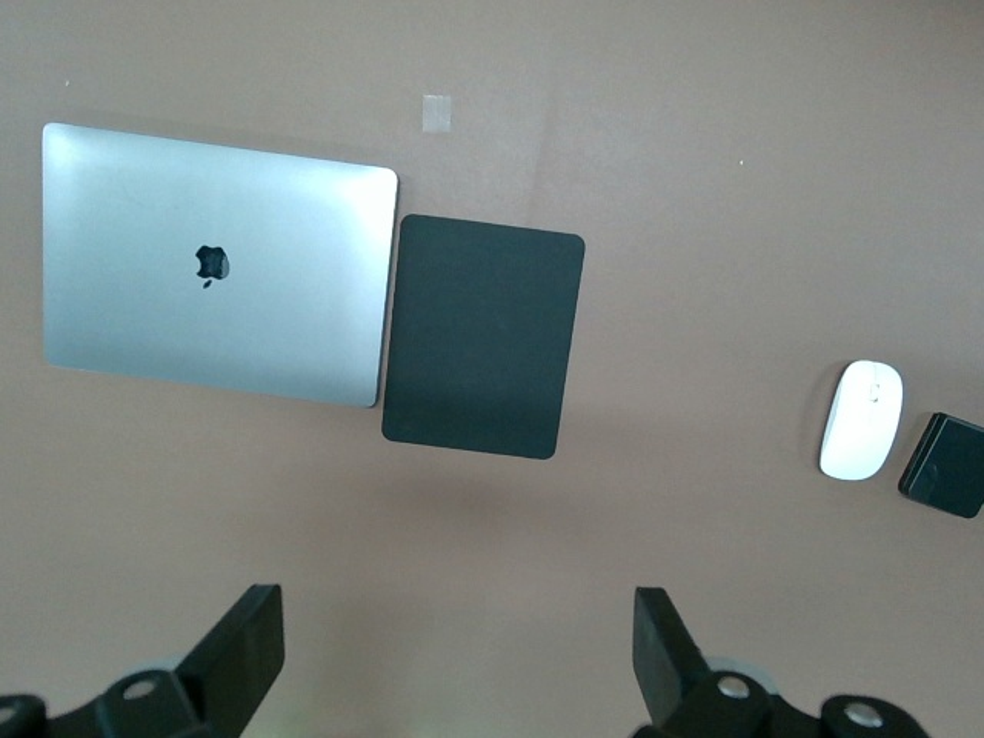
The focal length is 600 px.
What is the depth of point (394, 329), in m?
0.536
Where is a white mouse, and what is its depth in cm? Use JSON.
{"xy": [863, 423], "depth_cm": 52.9}
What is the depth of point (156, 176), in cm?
50.1
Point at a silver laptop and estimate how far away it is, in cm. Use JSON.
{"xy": [206, 265], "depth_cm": 51.6}
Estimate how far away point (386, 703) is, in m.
0.611
